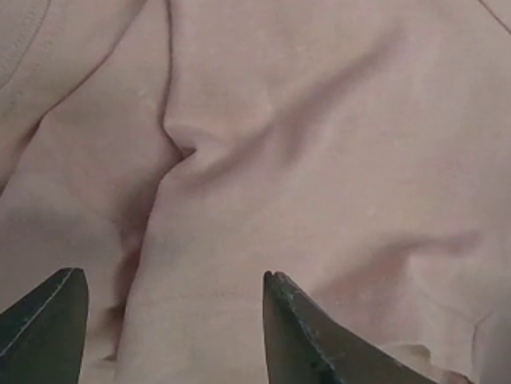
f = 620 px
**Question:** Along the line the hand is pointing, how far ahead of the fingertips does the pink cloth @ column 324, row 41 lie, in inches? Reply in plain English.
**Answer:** Projected onto the approach axis, the distance from the fingertips to the pink cloth @ column 324, row 41 comes to 4 in.

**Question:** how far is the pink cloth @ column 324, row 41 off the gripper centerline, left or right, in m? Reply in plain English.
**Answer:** The side-to-side move that centers the gripper on the pink cloth @ column 324, row 41 is 0.05 m to the right.

